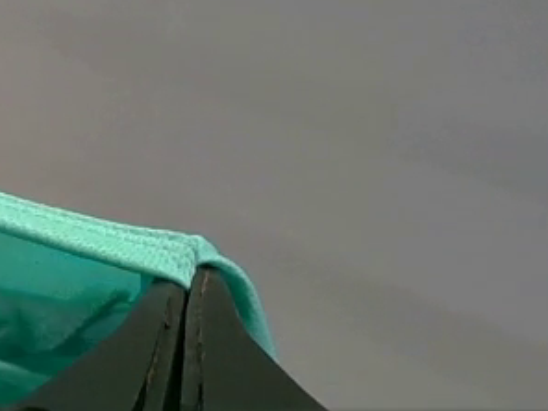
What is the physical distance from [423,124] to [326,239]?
0.15 meters

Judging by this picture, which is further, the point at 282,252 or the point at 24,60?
the point at 24,60

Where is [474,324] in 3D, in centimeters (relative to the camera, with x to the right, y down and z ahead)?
(18.8, 11.2, 69.6)

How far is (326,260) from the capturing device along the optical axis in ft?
2.46

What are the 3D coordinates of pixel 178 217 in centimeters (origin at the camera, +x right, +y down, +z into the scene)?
(-11.0, 1.4, 82.4)

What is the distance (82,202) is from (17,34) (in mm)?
224

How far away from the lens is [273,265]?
78.0 cm

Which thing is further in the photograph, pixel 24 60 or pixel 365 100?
pixel 24 60

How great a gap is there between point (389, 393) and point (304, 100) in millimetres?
309

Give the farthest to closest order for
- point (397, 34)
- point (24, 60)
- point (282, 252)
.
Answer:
point (24, 60)
point (282, 252)
point (397, 34)

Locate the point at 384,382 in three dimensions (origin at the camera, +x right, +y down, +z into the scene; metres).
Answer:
(0.111, 0.180, 0.749)

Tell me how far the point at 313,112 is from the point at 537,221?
23.1 cm

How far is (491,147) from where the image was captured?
0.66m

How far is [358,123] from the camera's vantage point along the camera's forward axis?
2.316 feet

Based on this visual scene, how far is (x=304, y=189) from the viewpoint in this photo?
74.7 centimetres

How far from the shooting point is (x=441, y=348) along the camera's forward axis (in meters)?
0.71

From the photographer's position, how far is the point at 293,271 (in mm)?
771

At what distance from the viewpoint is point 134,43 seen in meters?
0.80

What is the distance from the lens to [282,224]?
766 mm

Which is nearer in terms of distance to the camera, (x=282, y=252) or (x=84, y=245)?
(x=84, y=245)

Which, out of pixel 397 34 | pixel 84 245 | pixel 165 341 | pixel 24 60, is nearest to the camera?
pixel 165 341

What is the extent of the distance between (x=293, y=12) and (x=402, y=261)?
0.27m

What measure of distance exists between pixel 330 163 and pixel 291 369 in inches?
9.19
